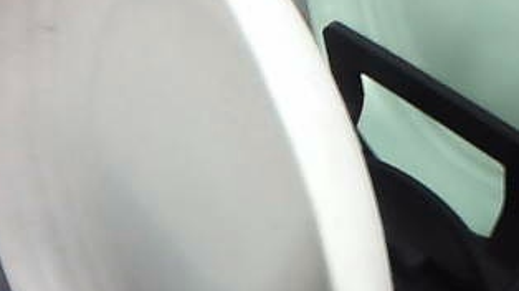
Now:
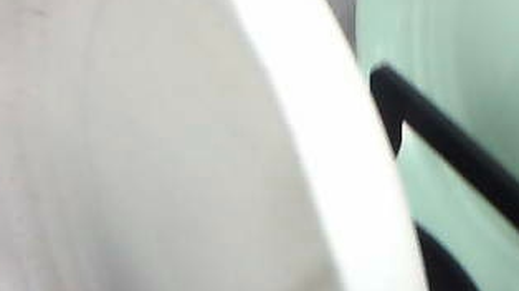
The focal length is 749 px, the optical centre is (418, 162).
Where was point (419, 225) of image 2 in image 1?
[394, 169]
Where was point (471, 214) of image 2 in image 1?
[440, 148]
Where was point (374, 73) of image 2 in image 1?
[325, 30]
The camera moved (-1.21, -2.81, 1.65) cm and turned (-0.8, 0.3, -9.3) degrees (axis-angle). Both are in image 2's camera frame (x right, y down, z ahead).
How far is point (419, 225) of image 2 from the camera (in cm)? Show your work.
In image 1: (394, 169)
Lens distortion: small
With the camera's turn undone = (394, 169) rotated by (0.8, -0.3, 9.3) degrees = (390, 154)
Parallax in y = 154 − 225 = -71 px
Pixels from centre = 154 − 162 = -8 px
Depth = (focal length × move down − pixels from centre × move ahead) ÷ parallax = (749 × (-2.81) − (-8) × 1.65) ÷ (-71) = (-2104.69 − (-13.2)) ÷ (-71) = -2091.49 ÷ (-71) = 29.5 cm
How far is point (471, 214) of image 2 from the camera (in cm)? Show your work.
In image 1: (440, 148)
Lens distortion: small
With the camera's turn undone = (440, 148) rotated by (0.8, -0.3, 9.3) degrees = (439, 141)
Parallax in y = 141 − 214 = -73 px
Pixels from centre = 141 − 162 = -21 px
Depth = (focal length × move down − pixels from centre × move ahead) ÷ parallax = (749 × (-2.81) − (-21) × 1.65) ÷ (-73) = (-2104.69 − (-34.65)) ÷ (-73) = -2070.04 ÷ (-73) = 28.4 cm
